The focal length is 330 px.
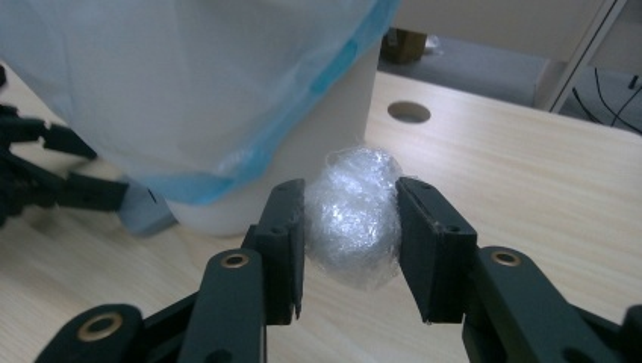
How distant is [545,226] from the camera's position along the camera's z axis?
0.857ft

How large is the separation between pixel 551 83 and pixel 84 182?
1695 mm

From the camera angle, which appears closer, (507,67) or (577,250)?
(577,250)

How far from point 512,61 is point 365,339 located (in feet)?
7.323

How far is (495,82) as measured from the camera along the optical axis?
1.756 meters

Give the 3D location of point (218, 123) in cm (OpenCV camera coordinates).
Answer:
(-5.0, -2.9, 16.3)

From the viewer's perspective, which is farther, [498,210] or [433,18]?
[433,18]

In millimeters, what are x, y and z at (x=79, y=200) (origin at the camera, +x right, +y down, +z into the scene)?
(-163, 13, 221)

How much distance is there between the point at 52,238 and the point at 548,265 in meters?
0.364

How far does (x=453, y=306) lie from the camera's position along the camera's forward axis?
0.077m

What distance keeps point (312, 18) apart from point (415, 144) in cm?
21.0

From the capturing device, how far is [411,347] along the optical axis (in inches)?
7.62

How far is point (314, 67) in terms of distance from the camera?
167 mm

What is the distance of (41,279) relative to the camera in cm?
21.9

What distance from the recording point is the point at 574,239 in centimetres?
25.2

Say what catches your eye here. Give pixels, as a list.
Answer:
- crumpled clear plastic-wrap ball (353, 217)

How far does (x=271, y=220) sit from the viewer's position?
79 millimetres

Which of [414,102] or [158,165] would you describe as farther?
[414,102]
